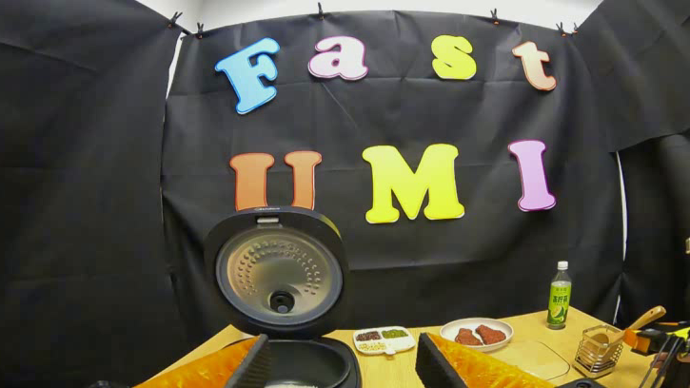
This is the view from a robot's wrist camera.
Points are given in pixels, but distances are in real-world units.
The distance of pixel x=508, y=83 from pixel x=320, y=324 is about 1186 mm.
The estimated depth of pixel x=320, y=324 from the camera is 442 mm.
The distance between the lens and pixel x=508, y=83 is 1028 mm.
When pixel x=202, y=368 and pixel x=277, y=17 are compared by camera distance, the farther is pixel x=277, y=17.
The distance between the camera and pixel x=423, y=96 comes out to 1051 mm.
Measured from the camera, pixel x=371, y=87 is 1057 mm away.
